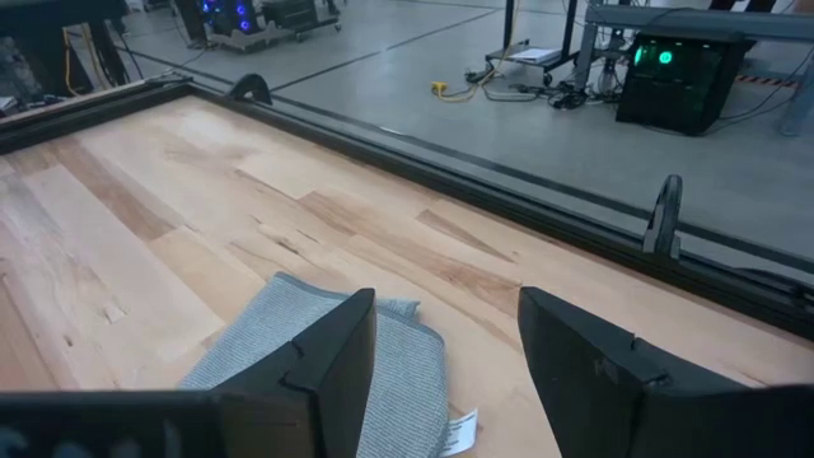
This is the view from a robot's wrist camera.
Estimate the sideways and vertical offset of the grey cloth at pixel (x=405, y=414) from the gripper's line of sight.
Options: 1.2 cm to the left, 11.6 cm down | 1.2 cm to the left, 11.6 cm up
Answer: 1.2 cm to the left, 11.6 cm down
gripper has to go left to reach the black metal frame rail?
Options: No | Yes
Answer: No
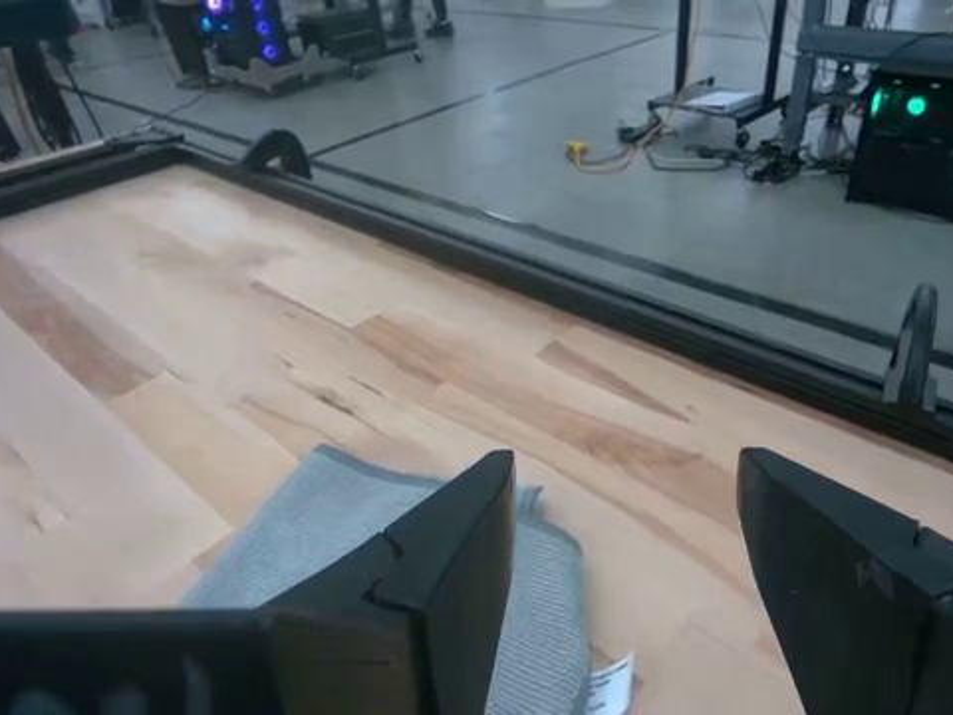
Estimate the sideways and vertical offset of the grey cloth at pixel (x=340, y=497) from the gripper's line of sight.
Options: 11.0 cm to the right, 10.1 cm down | 11.0 cm to the right, 10.1 cm up | 11.0 cm to the left, 10.1 cm up | 11.0 cm to the left, 10.1 cm down
Answer: 11.0 cm to the left, 10.1 cm down
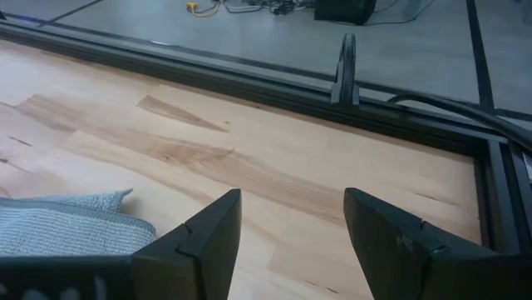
Estimate the sideways and vertical offset of the grey cloth at pixel (x=52, y=225) from the gripper's line of sight.
Options: 14.0 cm to the right, 4.3 cm up | 14.0 cm to the left, 4.3 cm up | 14.0 cm to the left, 4.3 cm down | 14.0 cm to the right, 4.3 cm down
Answer: 14.0 cm to the left, 4.3 cm down
